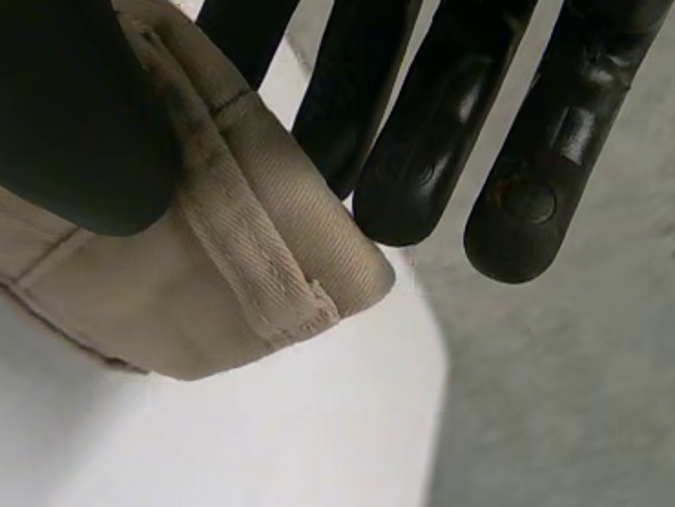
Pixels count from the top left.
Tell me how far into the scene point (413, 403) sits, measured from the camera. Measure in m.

0.539 m

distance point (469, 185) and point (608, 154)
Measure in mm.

112 mm

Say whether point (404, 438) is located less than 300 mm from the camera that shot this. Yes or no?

No

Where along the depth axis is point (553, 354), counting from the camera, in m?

0.668 m

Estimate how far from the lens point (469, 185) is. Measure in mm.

630 mm

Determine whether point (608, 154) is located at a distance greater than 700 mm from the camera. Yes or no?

No

